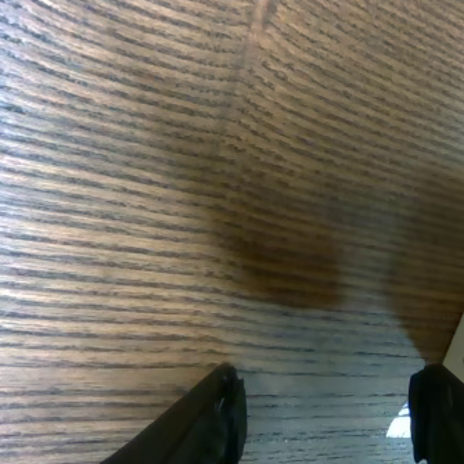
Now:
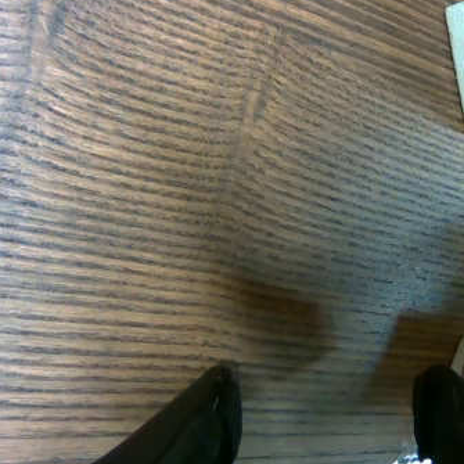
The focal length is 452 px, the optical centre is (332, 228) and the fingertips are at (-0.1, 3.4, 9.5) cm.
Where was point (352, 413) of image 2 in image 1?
[362, 354]
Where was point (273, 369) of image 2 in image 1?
[281, 305]
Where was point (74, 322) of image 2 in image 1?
[68, 244]
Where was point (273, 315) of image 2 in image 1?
[281, 246]
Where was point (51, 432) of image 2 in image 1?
[49, 361]
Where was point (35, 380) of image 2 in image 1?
[28, 305]
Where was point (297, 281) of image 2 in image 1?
[307, 211]
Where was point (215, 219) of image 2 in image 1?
[220, 138]
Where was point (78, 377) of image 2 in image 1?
[74, 304]
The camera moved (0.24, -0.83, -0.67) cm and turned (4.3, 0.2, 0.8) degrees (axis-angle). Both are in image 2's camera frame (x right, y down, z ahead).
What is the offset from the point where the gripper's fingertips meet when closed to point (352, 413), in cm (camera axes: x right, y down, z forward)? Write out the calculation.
Same point in image 1: (362, 354)
Lens distortion: small
Corrected for the turn = (362, 354) rotated by (-4.3, -0.2, -0.8) degrees = (363, 391)
Shift in y = 391 − 413 = -22 px
Pixels from centre = 391 − 228 = 163 px
Depth = (focal length × move down − pixels from centre × move ahead) ÷ shift = (452 × (-0.83) − 163 × (-0.67)) ÷ (-22) = (-375.16 − (-109.21)) ÷ (-22) = -265.95 ÷ (-22) = 12.1 cm
Right of the camera = (x − centre x) × depth ÷ focal length = (352 − 332) × 12.1 ÷ 452 = 0.5 cm
Down from the camera = (y − centre y) × depth ÷ focal length = (413 − 228) × 12.1 ÷ 452 = 5.0 cm
From the fingertips = (right, down, depth) − fingertips = (0.5, 5.0, 12.1) − (-0.1, 3.4, 9.5) = (0.6, 1.6, 2.6) cm
Between the fingers? no
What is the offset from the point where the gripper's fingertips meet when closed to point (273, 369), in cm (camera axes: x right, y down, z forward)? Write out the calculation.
Same point in image 1: (281, 305)
Lens distortion: small
Corrected for the turn = (281, 305) rotated by (-4.3, -0.2, -0.8) degrees = (280, 341)
Shift in y = 341 − 369 = -28 px
Pixels from centre = 341 − 228 = 113 px
Depth = (focal length × move down − pixels from centre × move ahead) ÷ shift = (452 × (-0.83) − 113 × (-0.67)) ÷ (-28) = (-375.16 − (-75.71)) ÷ (-28) = -299.45 ÷ (-28) = 10.7 cm
Right of the camera = (x − centre x) × depth ÷ focal length = (273 − 332) × 10.7 ÷ 452 = -1.4 cm
Down from the camera = (y − centre y) × depth ÷ focal length = (369 − 228) × 10.7 ÷ 452 = 3.3 cm
From the fingertips = (right, down, depth) − fingertips = (-1.4, 3.3, 10.7) − (-0.1, 3.4, 9.5) = (-1.3, -0.1, 1.2) cm
Between the fingers? maybe
